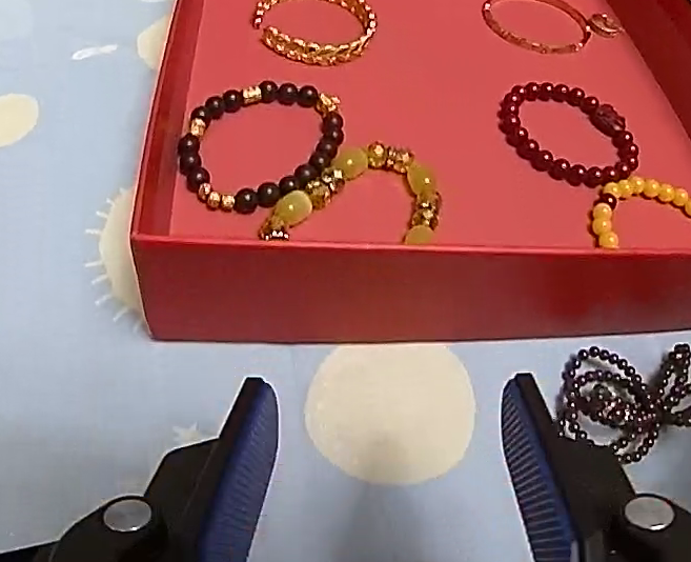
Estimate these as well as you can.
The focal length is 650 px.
Prompt: How far off is the red open box at [468, 299] from whoever took this picture?
Response: 179 millimetres

Prompt: Check which of the spot at [207, 82] and the spot at [239, 494] is farther from the camera.
Response: the spot at [207, 82]

Prompt: Tell me how far it is between the spot at [491, 422] and the red open box at [468, 299].
Response: 40 millimetres

